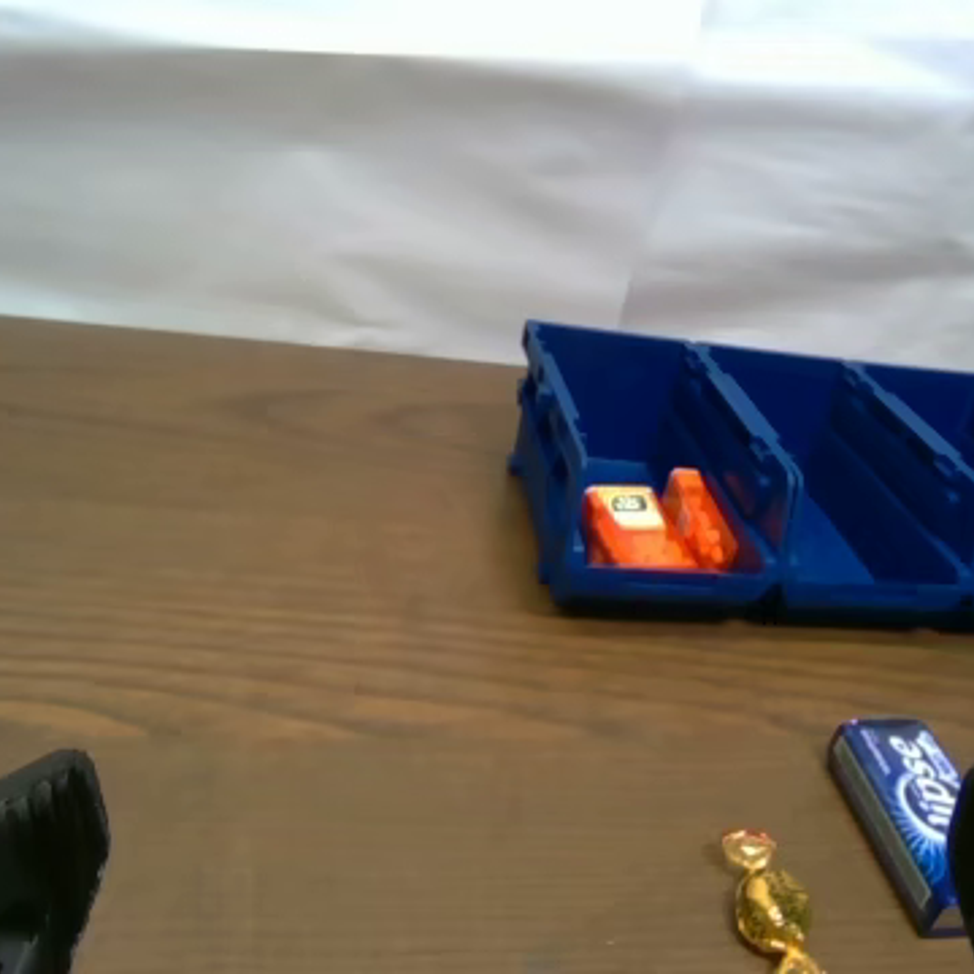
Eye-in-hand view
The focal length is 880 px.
### How much further along its pointing direction must the tool tip go to reach the level of the tray at pixel (934, 585) (cm)? Round it.
29cm

